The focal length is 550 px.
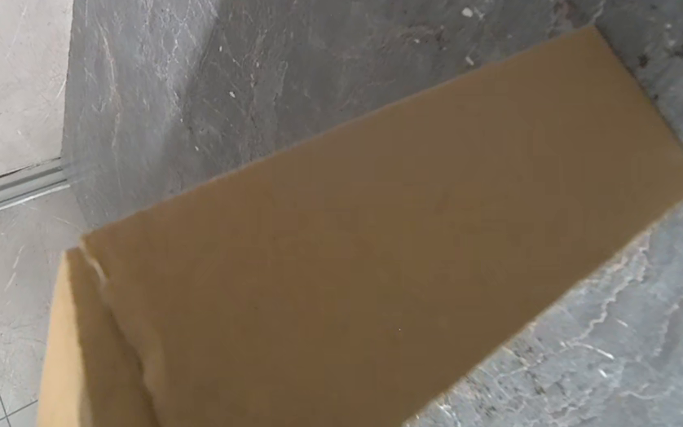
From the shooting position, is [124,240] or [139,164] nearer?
[124,240]

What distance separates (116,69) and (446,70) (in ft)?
1.122

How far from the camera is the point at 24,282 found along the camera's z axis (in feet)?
2.332

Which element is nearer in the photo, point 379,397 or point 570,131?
point 379,397

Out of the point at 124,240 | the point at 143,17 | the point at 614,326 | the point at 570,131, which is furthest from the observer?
the point at 143,17

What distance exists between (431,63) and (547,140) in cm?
8.4

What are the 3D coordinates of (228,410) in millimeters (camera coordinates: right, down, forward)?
(-18, 28, 85)

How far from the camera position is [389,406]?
0.325ft

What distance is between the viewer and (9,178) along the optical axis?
727 mm

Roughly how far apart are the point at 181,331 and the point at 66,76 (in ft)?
2.124

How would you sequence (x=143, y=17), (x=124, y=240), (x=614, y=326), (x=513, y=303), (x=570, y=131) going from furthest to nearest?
(x=143, y=17) → (x=614, y=326) → (x=570, y=131) → (x=513, y=303) → (x=124, y=240)

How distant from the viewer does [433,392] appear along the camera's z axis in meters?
0.104

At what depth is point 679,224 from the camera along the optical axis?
7.20 inches

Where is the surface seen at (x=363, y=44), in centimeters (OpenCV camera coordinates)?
(0.7, -6.9, 24.1)

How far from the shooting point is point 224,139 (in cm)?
35.4

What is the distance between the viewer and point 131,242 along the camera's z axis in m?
0.087

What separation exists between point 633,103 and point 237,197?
0.403 ft

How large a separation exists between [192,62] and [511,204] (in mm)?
272

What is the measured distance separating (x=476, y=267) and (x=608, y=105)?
0.240 feet

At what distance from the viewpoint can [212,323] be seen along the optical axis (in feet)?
0.289

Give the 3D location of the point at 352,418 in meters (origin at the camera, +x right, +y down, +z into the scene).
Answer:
(0.001, 0.031, 0.095)

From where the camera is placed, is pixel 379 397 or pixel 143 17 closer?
pixel 379 397

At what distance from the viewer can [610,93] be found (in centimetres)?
16.8
